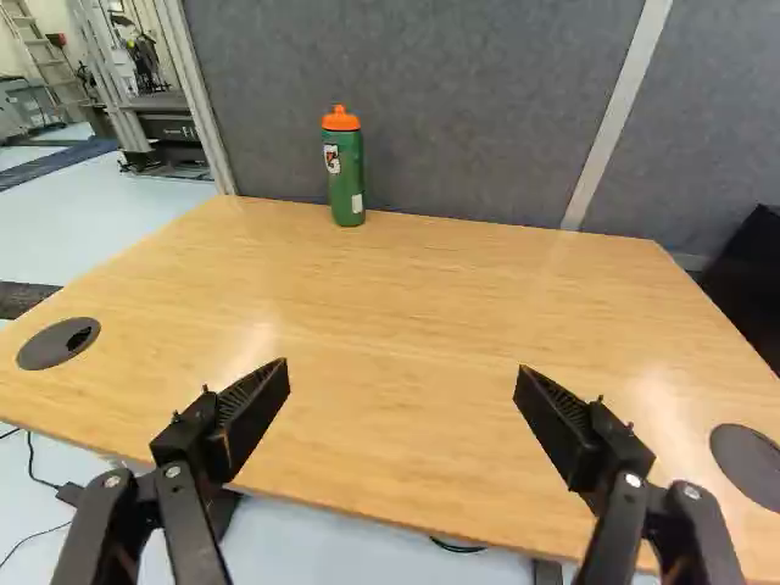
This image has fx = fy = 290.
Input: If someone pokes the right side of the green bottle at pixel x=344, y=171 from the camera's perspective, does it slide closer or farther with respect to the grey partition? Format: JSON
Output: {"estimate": "farther"}
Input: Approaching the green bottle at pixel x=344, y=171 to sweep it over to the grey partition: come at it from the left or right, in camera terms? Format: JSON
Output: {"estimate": "left"}
